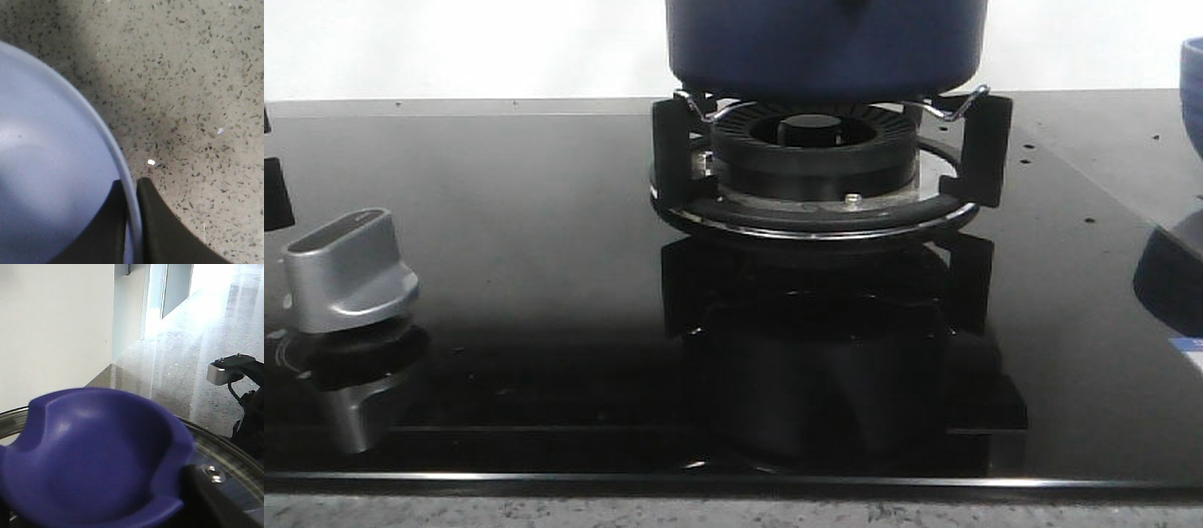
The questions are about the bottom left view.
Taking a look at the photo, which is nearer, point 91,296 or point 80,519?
point 80,519

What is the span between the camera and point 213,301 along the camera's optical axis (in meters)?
1.364

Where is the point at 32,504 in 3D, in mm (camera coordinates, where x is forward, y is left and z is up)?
(102, 27, -29)

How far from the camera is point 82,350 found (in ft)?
2.358

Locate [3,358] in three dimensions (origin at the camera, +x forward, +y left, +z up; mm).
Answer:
(503, 175, 51)

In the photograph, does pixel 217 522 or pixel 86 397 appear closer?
pixel 217 522

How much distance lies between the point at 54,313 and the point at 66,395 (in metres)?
0.485

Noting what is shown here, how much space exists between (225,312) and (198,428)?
109.5cm

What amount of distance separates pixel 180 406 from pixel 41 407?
0.605 m

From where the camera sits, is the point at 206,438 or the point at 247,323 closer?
the point at 206,438

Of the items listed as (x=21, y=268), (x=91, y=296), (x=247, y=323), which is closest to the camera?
(x=21, y=268)

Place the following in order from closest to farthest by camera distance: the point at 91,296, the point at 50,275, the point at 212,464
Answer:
the point at 212,464 < the point at 50,275 < the point at 91,296

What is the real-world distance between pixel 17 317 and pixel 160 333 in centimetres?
59.1

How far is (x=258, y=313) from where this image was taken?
4.099 feet

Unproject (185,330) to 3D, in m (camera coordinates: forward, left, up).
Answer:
(1.083, -0.149, 0.186)

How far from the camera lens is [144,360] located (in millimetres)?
886

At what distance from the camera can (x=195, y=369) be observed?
86.3 centimetres

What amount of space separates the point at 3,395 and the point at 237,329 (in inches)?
30.74

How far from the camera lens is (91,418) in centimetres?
13.6

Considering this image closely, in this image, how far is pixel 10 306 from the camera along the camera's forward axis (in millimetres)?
488

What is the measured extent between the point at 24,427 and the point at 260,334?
104.8 centimetres

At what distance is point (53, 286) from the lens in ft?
1.875

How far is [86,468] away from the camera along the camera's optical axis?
123 millimetres
